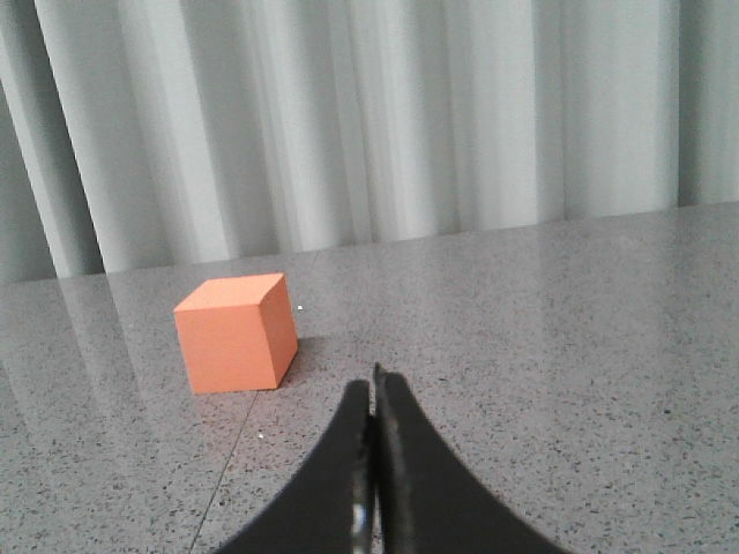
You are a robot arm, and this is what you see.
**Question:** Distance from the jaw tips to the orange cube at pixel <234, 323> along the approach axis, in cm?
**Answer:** 23.7 cm

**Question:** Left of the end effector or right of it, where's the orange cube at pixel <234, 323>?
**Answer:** left

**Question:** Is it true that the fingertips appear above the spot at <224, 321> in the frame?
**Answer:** no

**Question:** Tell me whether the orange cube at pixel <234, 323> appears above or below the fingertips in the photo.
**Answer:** above

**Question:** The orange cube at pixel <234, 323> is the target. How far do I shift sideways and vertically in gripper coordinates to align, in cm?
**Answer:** 9.1 cm to the left / 9.7 cm down

